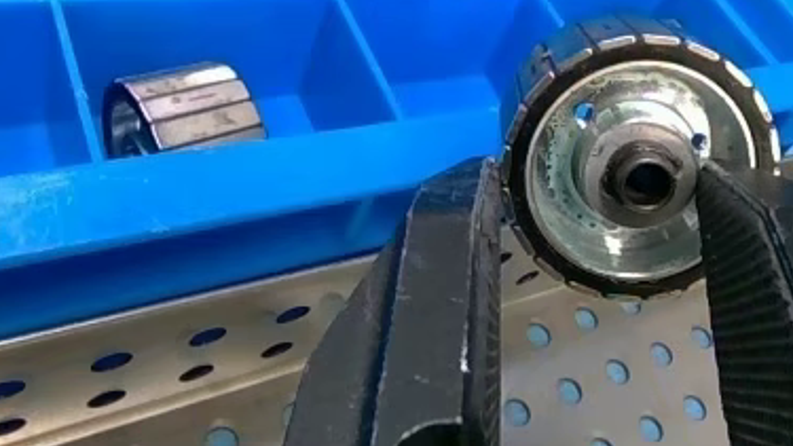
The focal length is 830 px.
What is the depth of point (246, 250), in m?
0.13
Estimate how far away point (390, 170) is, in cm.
13.4
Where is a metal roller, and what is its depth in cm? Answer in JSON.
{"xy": [620, 104], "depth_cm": 10.4}
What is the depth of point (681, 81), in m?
0.11
